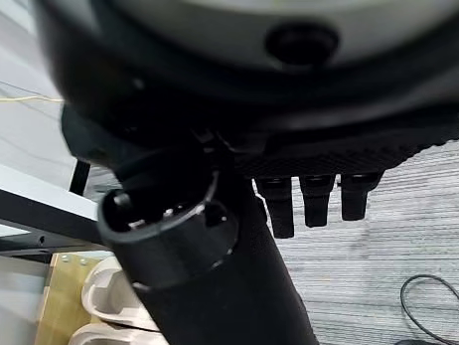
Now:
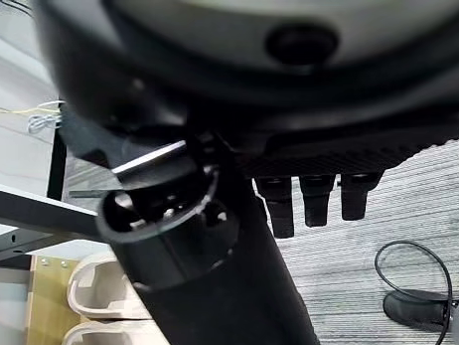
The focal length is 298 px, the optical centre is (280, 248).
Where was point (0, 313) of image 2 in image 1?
[15, 304]
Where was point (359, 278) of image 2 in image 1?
[368, 313]
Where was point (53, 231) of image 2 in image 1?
[84, 240]
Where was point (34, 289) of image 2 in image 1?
[51, 284]
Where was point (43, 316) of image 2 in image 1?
[56, 312]
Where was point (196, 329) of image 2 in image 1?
on the gripper
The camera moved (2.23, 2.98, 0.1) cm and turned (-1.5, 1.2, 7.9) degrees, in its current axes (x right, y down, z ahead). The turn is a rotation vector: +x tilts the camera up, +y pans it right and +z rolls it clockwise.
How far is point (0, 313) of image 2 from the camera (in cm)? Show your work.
Match in image 1: (15, 304)
Lens distortion: small
Corrected for the turn = (15, 304) rotated by (1.5, -1.2, -7.9) degrees = (15, 334)
Parallax in y = 334 - 313 = 21 px
Pixels from centre = 334 - 248 = 86 px
Depth = (focal length · move down - pixels from centre · move ahead) / parallax = (298 · 2.98 - 86 · 0.1) / 21 = (888.04 - 8.6) / 21 = 879.44 / 21 = 41.9 cm
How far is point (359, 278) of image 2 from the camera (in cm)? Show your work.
Match in image 1: (368, 313)
Lens distortion: small
Corrected for the turn = (368, 313) rotated by (1.5, -1.2, -7.9) degrees = (368, 292)
Parallax in y = 292 - 278 = 14 px
Pixels from centre = 292 - 248 = 44 px
Depth = (focal length · move down - pixels from centre · move ahead) / parallax = (298 · 2.98 - 44 · 0.1) / 14 = (888.04 - 4.4) / 14 = 883.64 / 14 = 63.1 cm
